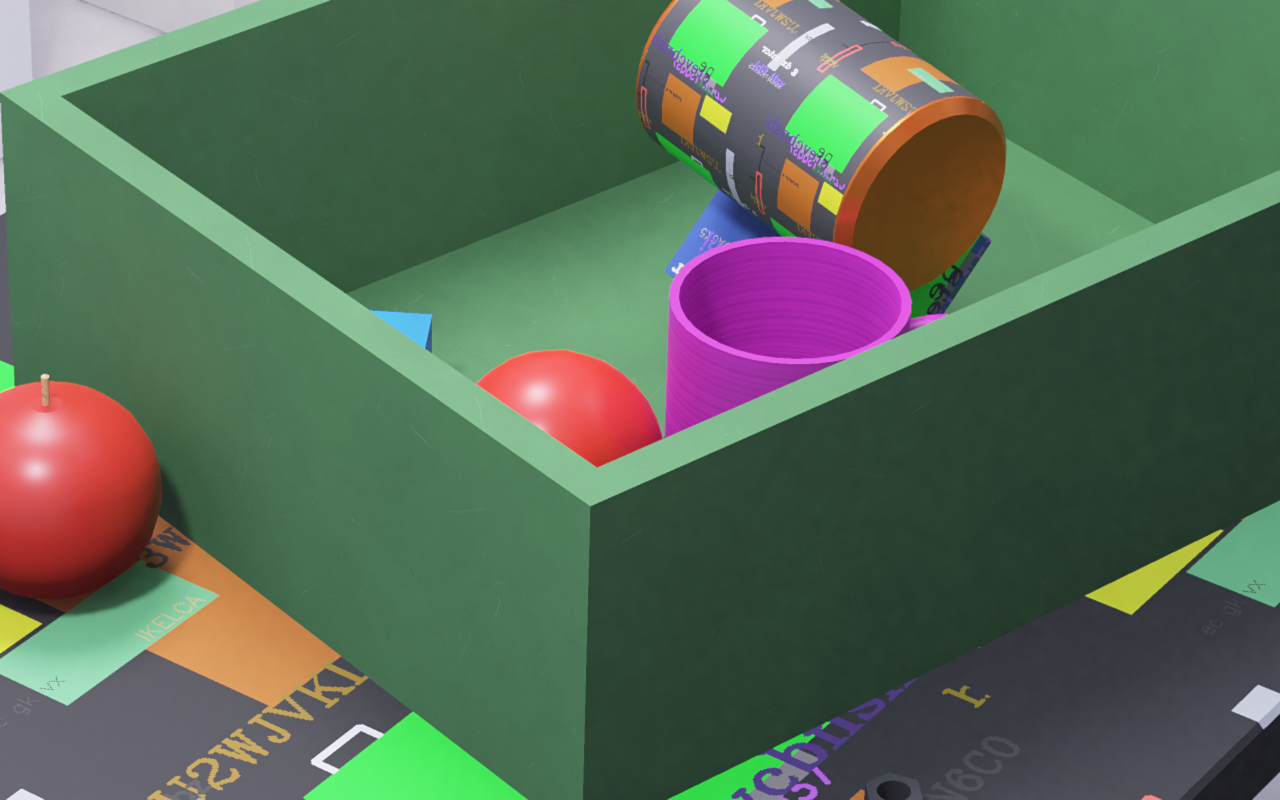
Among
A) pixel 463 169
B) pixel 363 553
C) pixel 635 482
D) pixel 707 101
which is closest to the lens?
pixel 635 482

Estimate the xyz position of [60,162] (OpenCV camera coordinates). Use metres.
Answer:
(-0.185, -0.076, 1.583)

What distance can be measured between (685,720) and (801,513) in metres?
0.071

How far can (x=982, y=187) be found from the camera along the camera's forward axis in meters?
1.621

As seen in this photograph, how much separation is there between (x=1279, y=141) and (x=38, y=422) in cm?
45.2

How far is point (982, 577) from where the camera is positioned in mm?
1546

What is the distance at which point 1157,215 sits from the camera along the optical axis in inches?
69.88

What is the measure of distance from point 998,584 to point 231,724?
24.3 cm

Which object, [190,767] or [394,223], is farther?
[394,223]

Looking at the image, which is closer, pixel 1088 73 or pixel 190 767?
pixel 190 767

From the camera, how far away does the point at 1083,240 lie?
176.7cm

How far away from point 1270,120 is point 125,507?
433 mm

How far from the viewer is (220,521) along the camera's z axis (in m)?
1.580

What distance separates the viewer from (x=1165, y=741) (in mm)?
1522

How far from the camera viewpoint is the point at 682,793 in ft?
4.901

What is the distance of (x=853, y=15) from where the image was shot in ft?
5.362

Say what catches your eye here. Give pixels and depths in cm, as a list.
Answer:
- can [824,128]: 159.2 cm

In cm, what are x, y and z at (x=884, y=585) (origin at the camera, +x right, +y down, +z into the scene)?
(7.5, 5.7, 151.5)
